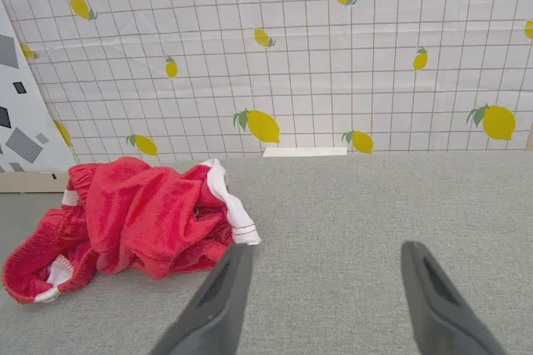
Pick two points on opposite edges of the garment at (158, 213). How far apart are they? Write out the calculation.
Actual span ~ 17.3 cm
Endpoints: (25, 240), (237, 198)
Apparent span = sqrt((237 - 25)**2 + (240 - 198)**2) = 216 px
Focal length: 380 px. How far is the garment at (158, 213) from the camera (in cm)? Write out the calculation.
Depth = focal length * actual span / apparent span = 380 * 17.3 / 216 = 30.4 cm
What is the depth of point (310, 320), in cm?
27.2
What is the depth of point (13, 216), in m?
1.122
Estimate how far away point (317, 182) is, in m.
0.426
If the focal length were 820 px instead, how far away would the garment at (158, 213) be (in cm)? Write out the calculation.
Depth = focal length * actual span / apparent span = 820 * 17.3 / 216 = 65.7 cm
